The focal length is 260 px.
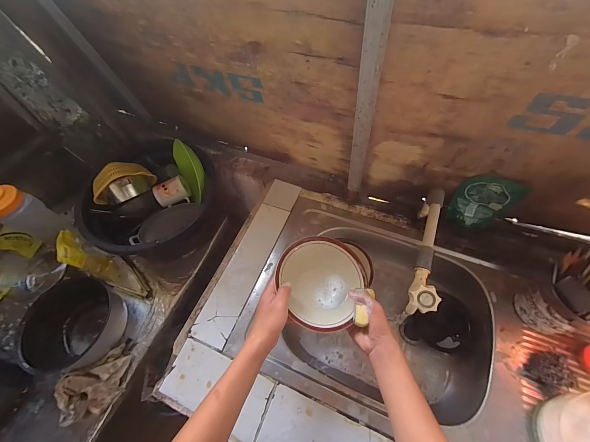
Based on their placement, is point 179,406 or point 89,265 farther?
point 89,265

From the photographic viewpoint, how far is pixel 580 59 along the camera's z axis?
13.53 inches

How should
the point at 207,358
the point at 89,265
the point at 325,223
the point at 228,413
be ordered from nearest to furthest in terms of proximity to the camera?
the point at 228,413, the point at 207,358, the point at 325,223, the point at 89,265

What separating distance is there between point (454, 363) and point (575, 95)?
59.3 cm

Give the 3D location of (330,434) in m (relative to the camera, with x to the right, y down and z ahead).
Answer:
(0.069, 0.414, 0.509)

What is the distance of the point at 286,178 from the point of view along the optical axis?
2.850 feet

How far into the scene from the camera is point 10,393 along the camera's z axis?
71.0 centimetres

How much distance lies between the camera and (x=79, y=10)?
0.668 meters

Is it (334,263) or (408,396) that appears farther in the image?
(334,263)

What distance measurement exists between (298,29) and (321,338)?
0.684m

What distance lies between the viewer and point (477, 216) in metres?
0.666

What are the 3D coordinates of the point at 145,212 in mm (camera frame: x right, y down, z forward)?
(-498, -27, 877)

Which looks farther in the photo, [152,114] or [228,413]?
[152,114]

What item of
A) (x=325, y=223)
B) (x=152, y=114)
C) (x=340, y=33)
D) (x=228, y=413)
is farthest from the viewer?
(x=152, y=114)

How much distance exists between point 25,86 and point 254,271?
1.007m

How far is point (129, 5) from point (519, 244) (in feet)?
3.392

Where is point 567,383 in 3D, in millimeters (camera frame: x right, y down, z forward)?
(530, 317, 512)

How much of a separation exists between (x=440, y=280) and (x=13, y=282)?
1213mm

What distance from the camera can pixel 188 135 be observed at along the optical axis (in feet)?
3.207

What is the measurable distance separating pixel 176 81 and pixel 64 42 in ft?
0.983

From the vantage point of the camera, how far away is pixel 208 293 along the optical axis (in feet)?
2.190

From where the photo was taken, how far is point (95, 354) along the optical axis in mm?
696

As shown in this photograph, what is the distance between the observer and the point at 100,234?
0.823 m
